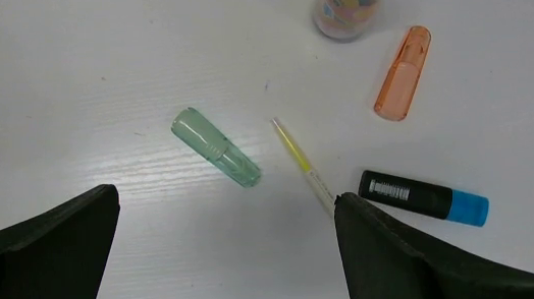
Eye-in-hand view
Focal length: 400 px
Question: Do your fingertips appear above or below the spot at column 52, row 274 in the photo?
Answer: Above.

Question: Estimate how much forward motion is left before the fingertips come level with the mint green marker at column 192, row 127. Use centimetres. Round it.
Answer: 14cm.

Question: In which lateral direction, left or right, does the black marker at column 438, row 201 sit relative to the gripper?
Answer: Right.

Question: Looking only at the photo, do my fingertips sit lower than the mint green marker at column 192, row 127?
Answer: Yes.

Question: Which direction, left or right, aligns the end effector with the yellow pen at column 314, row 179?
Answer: Right.

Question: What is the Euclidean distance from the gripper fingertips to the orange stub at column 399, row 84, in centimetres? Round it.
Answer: 25cm.

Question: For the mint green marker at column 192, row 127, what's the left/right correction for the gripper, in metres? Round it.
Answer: Left 0.03m.

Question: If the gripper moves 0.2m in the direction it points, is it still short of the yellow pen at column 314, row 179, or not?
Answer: No.

